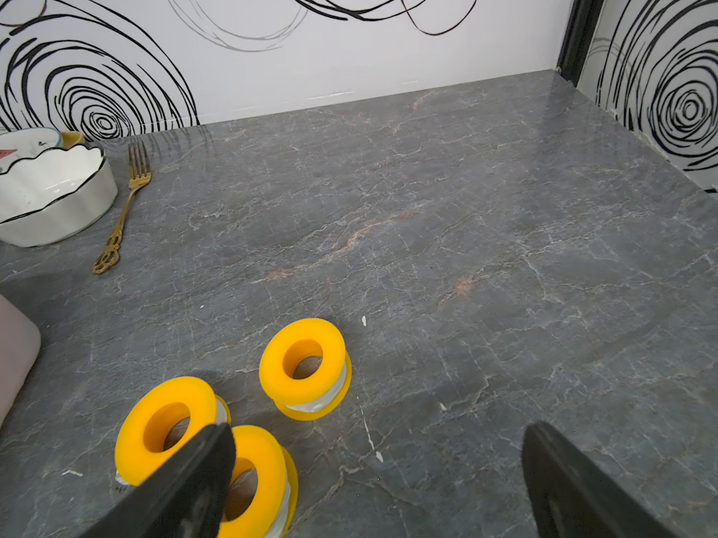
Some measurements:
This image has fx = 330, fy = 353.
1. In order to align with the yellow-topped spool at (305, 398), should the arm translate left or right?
left
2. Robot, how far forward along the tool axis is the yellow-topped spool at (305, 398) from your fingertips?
8.0 centimetres
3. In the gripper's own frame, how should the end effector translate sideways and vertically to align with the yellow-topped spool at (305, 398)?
left: 4.4 centimetres, down: 7.8 centimetres
